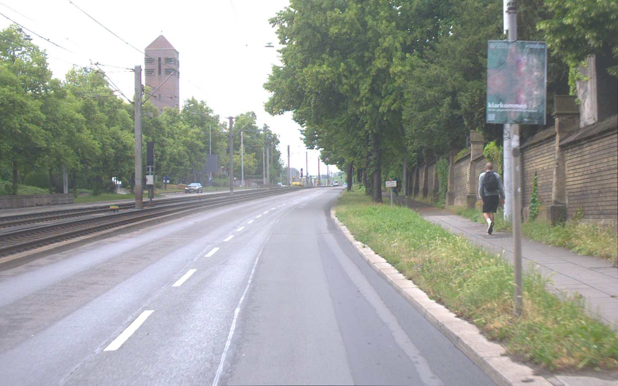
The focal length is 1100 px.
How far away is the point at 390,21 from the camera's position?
184ft

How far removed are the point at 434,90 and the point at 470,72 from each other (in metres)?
1.80

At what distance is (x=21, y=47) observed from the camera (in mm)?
68681

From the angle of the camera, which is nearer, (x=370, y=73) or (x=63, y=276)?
(x=63, y=276)

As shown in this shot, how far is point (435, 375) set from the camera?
895 cm

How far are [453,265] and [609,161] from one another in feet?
16.2

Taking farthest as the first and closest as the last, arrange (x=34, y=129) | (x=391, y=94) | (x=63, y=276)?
1. (x=34, y=129)
2. (x=391, y=94)
3. (x=63, y=276)

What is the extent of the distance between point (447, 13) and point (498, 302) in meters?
46.5

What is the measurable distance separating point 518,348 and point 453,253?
8177mm

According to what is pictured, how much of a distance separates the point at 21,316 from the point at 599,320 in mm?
6663

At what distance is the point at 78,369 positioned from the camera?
30.4 feet

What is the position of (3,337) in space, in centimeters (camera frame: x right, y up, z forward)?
(-306, -149, 1113)

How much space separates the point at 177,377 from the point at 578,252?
13.7 metres

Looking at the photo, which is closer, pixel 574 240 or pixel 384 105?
pixel 574 240

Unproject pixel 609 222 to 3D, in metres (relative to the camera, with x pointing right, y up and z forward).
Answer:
(5.69, -0.62, 20.76)

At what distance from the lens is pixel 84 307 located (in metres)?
13.9

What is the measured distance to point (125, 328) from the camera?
11812mm

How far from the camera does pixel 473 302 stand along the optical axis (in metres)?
11.7

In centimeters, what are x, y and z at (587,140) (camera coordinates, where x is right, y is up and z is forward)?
(567, 98, 2226)

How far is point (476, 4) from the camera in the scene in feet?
164

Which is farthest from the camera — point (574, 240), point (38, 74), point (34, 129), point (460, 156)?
point (38, 74)

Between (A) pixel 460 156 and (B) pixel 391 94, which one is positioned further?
(B) pixel 391 94

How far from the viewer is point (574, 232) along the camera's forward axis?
70.6 ft
